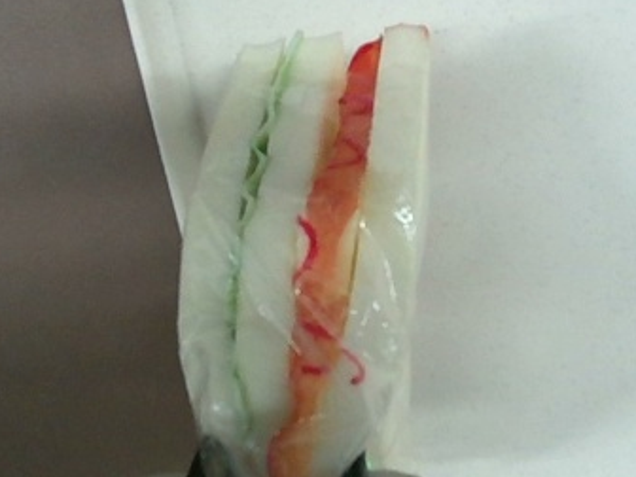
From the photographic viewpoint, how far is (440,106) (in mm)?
225

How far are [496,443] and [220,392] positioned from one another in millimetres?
163

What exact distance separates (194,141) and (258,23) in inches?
1.73

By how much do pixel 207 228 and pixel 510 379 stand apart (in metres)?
0.150

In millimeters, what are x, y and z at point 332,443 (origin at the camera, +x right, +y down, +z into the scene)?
(3, 34, 125)

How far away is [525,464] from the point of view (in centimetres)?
26.4

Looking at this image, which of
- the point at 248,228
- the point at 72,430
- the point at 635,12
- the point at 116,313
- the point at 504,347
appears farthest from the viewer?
the point at 72,430

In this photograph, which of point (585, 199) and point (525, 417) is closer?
point (585, 199)

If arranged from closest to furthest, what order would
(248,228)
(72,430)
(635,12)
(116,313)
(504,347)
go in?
(248,228) < (635,12) < (504,347) < (116,313) < (72,430)

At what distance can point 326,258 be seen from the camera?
0.440 ft

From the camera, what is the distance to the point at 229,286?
0.445 ft

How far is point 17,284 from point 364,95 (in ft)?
0.562

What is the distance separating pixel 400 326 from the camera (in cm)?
13.2

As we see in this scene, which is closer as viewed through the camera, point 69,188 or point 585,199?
point 585,199

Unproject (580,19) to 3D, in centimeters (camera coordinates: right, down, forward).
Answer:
(7.8, -6.5, 20.9)

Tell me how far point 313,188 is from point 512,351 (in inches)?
5.34

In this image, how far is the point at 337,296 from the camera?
13.1 cm

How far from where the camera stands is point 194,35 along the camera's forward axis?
0.753 ft

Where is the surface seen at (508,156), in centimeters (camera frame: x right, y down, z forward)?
(6.0, -2.6, 22.7)

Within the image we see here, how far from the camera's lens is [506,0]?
0.211 m

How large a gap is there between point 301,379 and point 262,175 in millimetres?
42

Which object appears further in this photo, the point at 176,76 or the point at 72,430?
the point at 72,430

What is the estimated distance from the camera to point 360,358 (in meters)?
0.129
